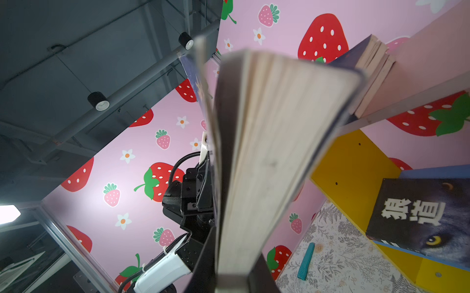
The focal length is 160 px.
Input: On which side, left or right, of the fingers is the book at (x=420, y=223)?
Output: right
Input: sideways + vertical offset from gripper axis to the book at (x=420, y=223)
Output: right by 350mm, down by 173mm
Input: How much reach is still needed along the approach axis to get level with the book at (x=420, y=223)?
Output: 143mm
